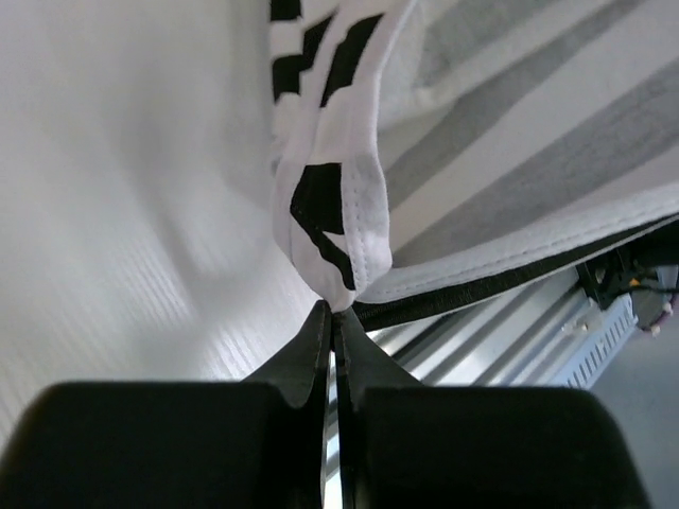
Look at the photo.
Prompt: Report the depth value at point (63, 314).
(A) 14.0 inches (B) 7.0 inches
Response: (B)

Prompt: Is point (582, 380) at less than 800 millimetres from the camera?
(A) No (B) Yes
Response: (B)

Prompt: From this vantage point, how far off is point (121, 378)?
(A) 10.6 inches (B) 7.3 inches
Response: (B)

